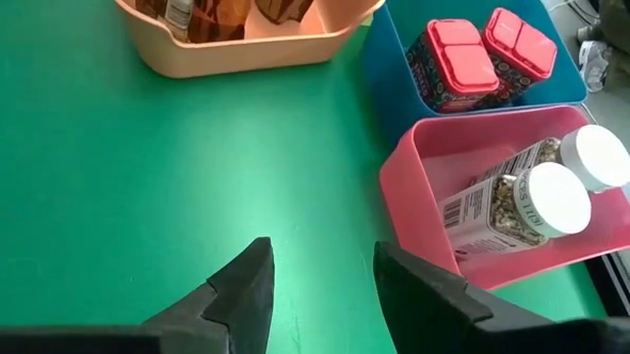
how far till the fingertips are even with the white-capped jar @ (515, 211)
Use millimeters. 109mm.
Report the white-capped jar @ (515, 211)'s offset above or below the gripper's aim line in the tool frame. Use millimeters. Down 33mm.
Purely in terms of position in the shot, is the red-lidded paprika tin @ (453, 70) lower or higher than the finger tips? Higher.
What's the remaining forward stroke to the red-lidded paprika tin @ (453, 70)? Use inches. 7.2in.
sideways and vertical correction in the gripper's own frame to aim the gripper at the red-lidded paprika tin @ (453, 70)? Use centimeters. Right 11.2cm, then up 5.3cm.
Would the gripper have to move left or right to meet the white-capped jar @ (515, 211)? Right.
